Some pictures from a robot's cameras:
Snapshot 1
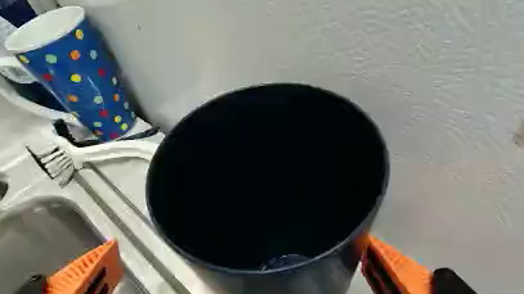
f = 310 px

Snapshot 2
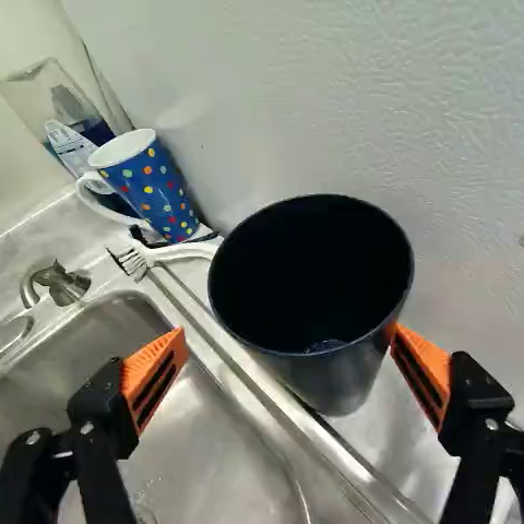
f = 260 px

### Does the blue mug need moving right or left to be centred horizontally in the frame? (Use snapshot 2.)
Right

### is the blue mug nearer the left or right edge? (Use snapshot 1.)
Left

